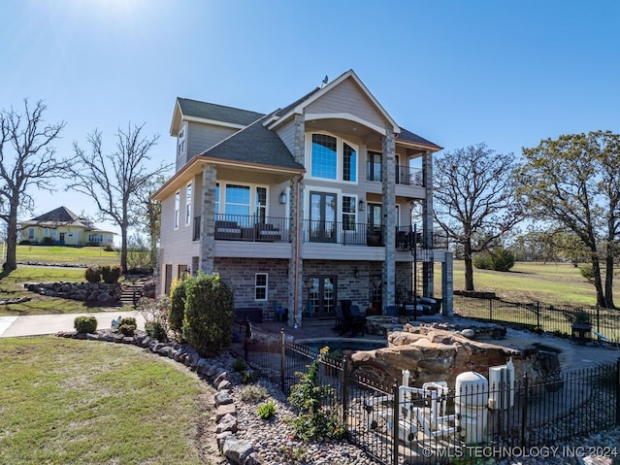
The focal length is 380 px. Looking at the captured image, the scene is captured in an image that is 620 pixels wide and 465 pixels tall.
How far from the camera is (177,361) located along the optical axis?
10.9 m

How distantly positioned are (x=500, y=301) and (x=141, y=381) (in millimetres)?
23041

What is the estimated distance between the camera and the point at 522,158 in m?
28.0

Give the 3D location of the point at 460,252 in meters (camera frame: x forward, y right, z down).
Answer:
(31.74, 12.56, 1.70)

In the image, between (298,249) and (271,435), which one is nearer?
(271,435)

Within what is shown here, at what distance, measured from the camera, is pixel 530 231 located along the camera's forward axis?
27.6 metres

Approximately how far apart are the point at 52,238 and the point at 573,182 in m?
66.3

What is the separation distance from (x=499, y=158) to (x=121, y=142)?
33107 millimetres

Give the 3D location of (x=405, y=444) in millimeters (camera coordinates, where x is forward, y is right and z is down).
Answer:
(5612, 1403, 3123)

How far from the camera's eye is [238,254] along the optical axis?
15081 millimetres

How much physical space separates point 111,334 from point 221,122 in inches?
480

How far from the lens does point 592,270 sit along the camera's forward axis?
27760mm

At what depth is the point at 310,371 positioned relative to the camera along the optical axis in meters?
6.78

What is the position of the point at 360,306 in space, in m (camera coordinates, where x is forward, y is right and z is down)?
(20.12, 2.67, 3.90)

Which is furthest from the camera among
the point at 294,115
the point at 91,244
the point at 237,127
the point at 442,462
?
the point at 91,244

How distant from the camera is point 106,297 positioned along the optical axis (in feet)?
77.2

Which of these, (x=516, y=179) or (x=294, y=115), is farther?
(x=516, y=179)

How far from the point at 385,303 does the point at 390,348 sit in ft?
33.9

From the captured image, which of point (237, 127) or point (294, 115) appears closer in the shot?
point (294, 115)

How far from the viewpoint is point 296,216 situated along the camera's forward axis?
16125 mm

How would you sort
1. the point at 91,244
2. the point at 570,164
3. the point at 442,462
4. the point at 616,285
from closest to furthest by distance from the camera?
the point at 442,462 < the point at 570,164 < the point at 616,285 < the point at 91,244

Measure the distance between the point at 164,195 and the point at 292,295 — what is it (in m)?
12.0

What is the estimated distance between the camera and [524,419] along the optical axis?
5.97 metres
